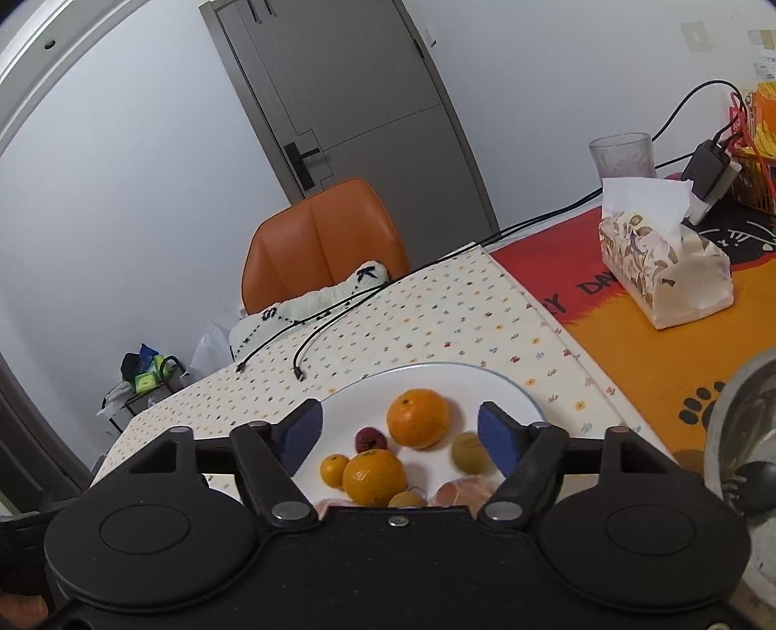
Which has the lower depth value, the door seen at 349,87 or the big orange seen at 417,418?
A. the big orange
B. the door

A

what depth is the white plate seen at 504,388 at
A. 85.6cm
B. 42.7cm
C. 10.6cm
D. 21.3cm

D

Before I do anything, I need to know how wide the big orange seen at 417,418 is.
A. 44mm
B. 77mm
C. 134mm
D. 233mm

A

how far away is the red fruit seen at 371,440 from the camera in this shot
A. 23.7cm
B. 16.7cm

A

